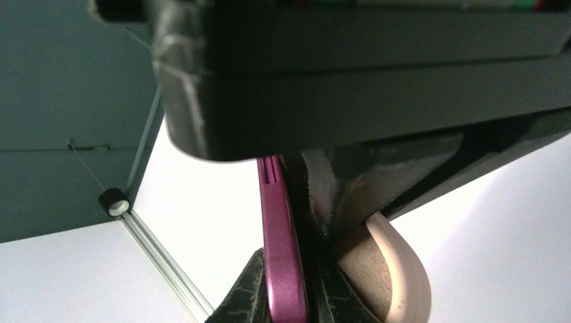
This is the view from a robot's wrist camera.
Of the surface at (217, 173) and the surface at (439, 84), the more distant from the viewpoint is the surface at (217, 173).
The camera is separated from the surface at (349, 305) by 62 mm.
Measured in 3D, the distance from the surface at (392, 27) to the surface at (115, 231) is 863 mm.
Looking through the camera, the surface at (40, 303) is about 519 mm away.
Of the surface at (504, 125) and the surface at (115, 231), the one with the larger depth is the surface at (115, 231).
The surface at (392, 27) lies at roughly 29 mm from the camera.
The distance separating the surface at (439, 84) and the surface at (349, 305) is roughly 48 mm.
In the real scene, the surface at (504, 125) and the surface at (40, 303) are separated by 721 mm, point to point.
